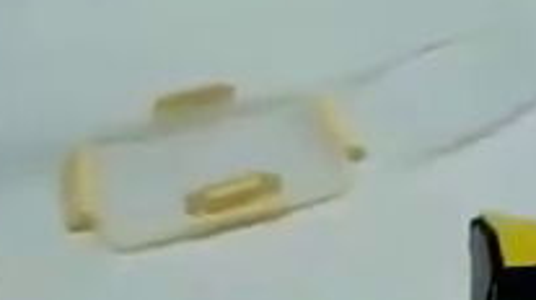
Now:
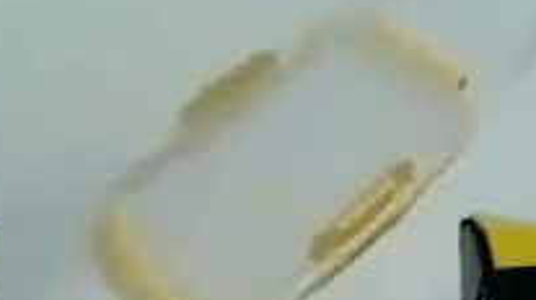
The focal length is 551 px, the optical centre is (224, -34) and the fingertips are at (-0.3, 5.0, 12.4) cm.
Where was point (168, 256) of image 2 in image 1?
[105, 186]
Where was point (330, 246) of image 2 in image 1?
[202, 208]
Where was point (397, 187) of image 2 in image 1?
[263, 190]
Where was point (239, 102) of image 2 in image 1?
[198, 114]
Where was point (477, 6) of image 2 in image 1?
[406, 113]
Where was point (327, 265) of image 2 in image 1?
[201, 222]
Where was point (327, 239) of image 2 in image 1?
[198, 200]
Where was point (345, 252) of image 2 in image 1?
[213, 219]
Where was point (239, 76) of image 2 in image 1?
[202, 94]
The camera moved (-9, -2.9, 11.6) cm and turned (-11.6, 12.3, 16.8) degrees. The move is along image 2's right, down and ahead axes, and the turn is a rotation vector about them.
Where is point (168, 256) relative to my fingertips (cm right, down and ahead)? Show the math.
In image 1: (105, 186)
Lens distortion: significant, but it mostly cancels in the depth
With the camera's turn undone = (105, 186) rotated by (11.6, -12.3, -16.8) degrees = (41, 116)
Shift in y = 116 - 256 = -140 px
Pixels from centre = 116 - (-34) = 150 px
Depth = (focal length * move down - pixels from centre * move ahead) / shift = (551 * (-2.9) - 150 * 11.6) / (-140) = (-1597.9 - 1740) / (-140) = -3337.9 / (-140) = 23.8 cm
Right of the camera ≈ -2.7 cm
Down from the camera ≈ 14.0 cm
From the fingertips = (right, down, depth) - fingertips = (-2.7, 14.0, 23.8) - (-0.3, 5.0, 12.4) = (-2.4, 9.0, 11.4) cm
Between the fingers? no
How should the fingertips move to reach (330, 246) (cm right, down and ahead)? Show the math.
In image 1: (202, 208)
Lens distortion: significant, but it mostly cancels in the depth
With the camera's turn undone = (202, 208) rotated by (11.6, -12.3, -16.8) degrees = (140, 102)
Shift in x = 140 - 330 = -190 px
Pixels from centre = 140 - 224 = -84 px
Depth = (focal length * move right - pixels from centre * move ahead) / shift = (551 * (-9) - (-84) * 11.6) / (-190) = (-4959 - (-974.4)) / (-190) = -3984.6 / (-190) = 21.0 cm
Right of the camera ≈ 4.5 cm
Down from the camera ≈ 12.0 cm
From the fingertips = (right, down, depth) - fingertips = (4.5, 12.0, 21.0) - (-0.3, 5.0, 12.4) = (4.8, 7.0, 8.6) cm
Between the fingers? no
